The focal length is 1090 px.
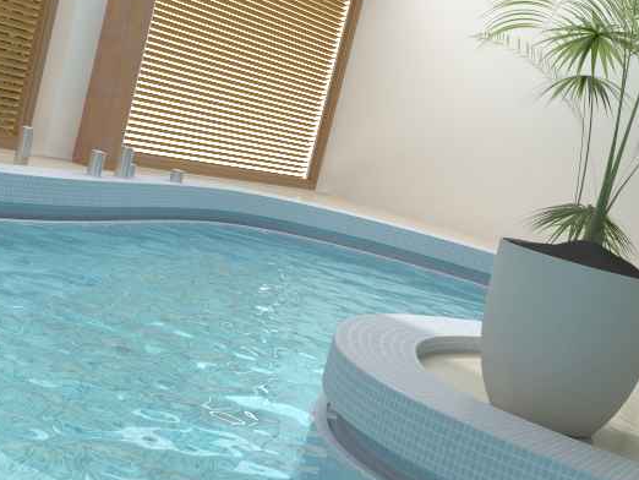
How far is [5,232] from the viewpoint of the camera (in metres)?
6.85

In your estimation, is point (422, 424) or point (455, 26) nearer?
point (422, 424)

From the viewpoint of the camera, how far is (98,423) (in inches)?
144

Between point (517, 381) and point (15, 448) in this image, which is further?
point (517, 381)

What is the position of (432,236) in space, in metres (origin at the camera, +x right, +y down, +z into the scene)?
(1.11, -0.03, 10.83)

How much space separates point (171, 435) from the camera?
3.74 metres

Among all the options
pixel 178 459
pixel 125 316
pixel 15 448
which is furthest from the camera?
pixel 125 316

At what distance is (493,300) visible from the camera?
4169 millimetres

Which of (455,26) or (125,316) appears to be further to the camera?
(455,26)

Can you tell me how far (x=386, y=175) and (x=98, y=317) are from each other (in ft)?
29.4

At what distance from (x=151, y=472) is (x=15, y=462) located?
0.43m

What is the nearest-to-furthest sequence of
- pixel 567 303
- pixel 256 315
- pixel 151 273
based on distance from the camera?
pixel 567 303 → pixel 256 315 → pixel 151 273

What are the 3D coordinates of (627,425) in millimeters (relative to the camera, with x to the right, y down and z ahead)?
(1273, 770, 4621)

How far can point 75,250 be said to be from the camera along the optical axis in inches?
269

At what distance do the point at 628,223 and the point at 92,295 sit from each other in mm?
8191

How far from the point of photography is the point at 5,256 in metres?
6.07

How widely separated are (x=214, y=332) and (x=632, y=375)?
2.23 m

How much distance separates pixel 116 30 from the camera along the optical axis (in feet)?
31.7

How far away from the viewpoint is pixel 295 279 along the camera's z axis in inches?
315

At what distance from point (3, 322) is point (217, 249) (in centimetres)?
395

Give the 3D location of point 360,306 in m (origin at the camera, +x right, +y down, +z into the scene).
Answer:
(0.28, 0.46, 7.54)

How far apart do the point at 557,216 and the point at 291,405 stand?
1418mm

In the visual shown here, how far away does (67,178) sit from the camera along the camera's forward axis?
7734mm
